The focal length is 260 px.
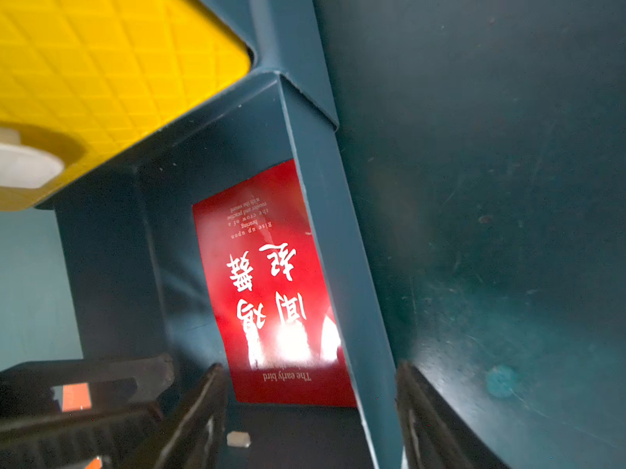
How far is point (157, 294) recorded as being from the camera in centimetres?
22.9

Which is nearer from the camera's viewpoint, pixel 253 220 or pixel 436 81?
pixel 436 81

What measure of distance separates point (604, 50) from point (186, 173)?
0.804 feet

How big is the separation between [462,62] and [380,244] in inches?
3.74

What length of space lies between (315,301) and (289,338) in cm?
3.1

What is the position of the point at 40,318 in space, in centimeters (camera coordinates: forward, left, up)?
(32.6, 35.3, -10.1)

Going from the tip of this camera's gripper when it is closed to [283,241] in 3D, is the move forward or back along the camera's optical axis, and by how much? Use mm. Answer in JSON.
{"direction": "forward", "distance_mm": 74}

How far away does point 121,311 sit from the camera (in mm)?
209

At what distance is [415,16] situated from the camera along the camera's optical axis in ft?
0.465

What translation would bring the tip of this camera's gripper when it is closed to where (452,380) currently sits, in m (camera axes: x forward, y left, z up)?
(0.045, -0.076, -0.021)

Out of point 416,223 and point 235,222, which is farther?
point 235,222

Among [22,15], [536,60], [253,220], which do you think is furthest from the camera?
[253,220]

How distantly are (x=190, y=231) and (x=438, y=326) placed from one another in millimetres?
185

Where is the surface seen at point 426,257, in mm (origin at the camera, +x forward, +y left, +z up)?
(144, -60, -11)

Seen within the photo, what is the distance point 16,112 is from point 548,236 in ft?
0.706

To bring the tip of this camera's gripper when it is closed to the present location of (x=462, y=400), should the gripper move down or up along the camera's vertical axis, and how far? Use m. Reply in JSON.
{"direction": "down", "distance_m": 0.030}

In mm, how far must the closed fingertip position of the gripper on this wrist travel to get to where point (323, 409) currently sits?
89

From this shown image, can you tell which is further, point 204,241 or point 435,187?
point 204,241

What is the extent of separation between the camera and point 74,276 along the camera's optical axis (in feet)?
0.631

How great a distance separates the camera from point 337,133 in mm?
160

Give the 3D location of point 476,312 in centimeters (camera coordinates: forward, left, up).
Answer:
(13.6, -8.1, -3.6)

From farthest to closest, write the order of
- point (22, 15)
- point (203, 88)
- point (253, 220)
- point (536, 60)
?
point (253, 220) > point (536, 60) > point (203, 88) > point (22, 15)

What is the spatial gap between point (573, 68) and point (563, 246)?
7.2 centimetres

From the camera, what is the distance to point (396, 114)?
0.482ft

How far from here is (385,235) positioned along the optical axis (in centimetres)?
15.1

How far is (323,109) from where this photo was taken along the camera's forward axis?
0.137m

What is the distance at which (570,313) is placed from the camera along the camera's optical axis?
0.399 ft
